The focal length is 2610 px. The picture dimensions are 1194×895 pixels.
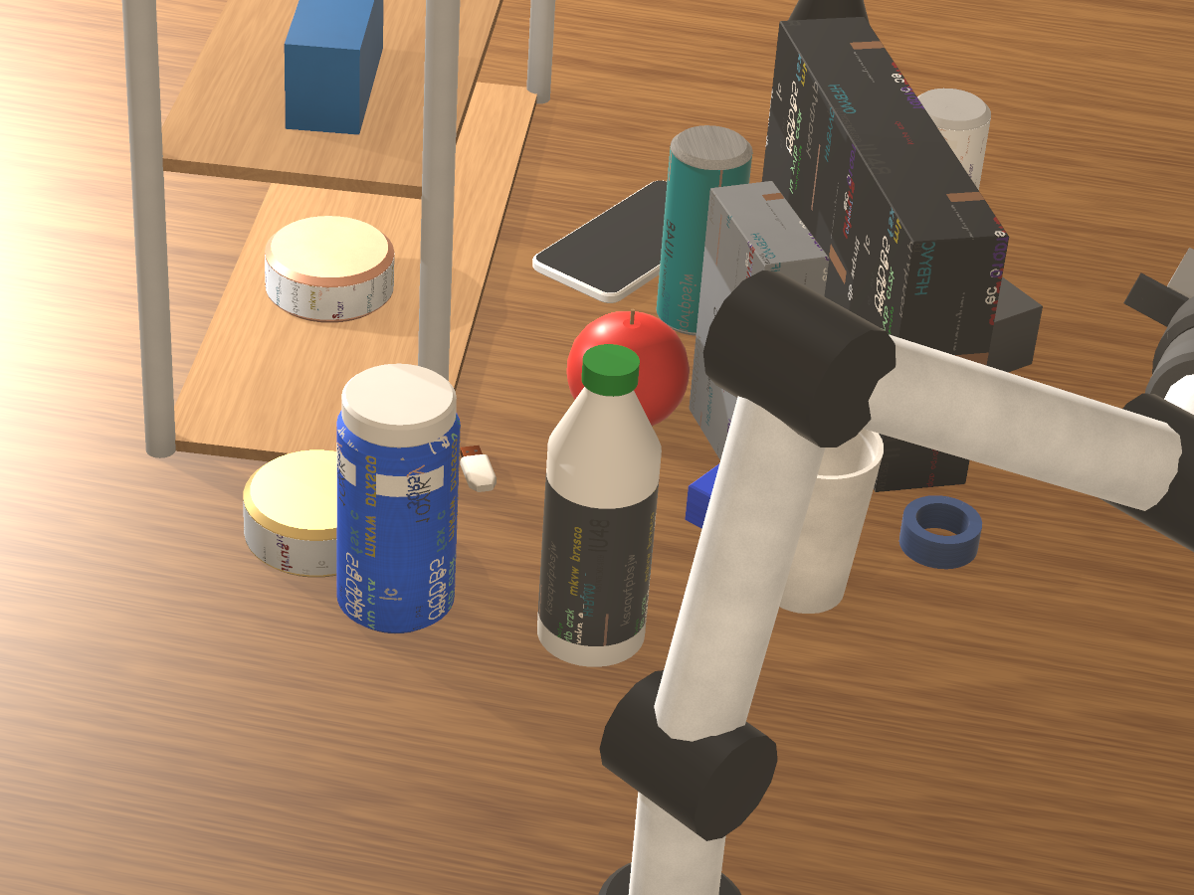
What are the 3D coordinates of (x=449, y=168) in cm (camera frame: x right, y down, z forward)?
(-8.2, -15.5, 145.2)

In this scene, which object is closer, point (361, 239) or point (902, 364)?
point (902, 364)

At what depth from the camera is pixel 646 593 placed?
1451mm

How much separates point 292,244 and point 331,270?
4.2 centimetres

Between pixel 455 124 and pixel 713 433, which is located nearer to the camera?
pixel 455 124

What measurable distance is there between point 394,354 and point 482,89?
0.366m

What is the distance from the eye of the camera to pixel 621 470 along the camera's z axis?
4.532 ft

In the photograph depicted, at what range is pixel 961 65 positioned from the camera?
2073 mm

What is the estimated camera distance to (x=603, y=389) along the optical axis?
1.366 meters

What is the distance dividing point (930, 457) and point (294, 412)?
1.295ft

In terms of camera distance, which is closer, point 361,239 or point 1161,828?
point 1161,828

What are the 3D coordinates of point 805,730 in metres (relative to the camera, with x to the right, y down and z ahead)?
(0.114, 0.155, 1.425)

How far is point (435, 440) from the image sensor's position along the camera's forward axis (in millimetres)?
1401

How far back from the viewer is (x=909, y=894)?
1329 millimetres

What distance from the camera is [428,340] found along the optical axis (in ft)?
4.979

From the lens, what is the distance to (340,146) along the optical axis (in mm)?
1499

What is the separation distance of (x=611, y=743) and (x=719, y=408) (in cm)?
44.3

